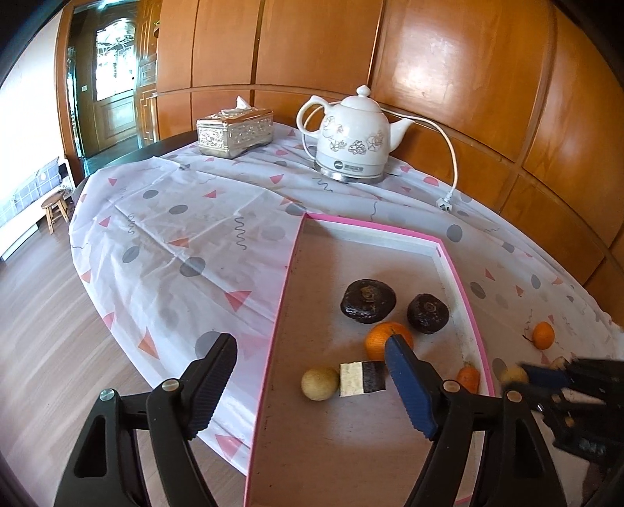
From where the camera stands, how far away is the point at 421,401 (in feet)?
0.223

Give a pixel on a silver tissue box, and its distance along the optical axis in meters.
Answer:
(234, 131), 0.443 meters

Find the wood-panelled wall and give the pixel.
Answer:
(467, 78)

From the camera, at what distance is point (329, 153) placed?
1.366 ft

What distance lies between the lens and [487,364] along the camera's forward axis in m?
0.160

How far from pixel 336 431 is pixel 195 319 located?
5.95 inches

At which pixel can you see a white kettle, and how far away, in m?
(353, 139), 0.379 m

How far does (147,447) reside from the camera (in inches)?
4.87

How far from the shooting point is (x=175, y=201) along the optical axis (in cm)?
33.6

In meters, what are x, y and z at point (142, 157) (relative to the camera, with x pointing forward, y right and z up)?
(0.487, -0.462, 0.316)

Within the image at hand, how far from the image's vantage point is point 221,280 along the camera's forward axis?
23.1 centimetres

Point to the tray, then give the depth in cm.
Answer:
(284, 296), 20.3 cm

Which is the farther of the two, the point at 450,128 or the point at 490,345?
the point at 450,128

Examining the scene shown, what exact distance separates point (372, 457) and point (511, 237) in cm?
51.8

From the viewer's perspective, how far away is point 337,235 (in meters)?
0.296

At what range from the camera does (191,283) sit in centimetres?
22.3

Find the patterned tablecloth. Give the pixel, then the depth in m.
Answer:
[187, 226], 0.291 m

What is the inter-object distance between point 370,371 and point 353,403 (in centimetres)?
3.7

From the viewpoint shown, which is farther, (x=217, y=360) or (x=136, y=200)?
(x=136, y=200)

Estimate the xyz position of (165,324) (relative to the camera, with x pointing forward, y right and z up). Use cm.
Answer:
(19.0, -13.5, -4.9)

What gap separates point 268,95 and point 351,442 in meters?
0.799

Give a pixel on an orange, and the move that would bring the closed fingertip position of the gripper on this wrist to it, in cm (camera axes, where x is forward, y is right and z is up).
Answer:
[380,337], offset (4.0, 5.3, -1.4)

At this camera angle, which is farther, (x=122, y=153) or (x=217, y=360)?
(x=122, y=153)
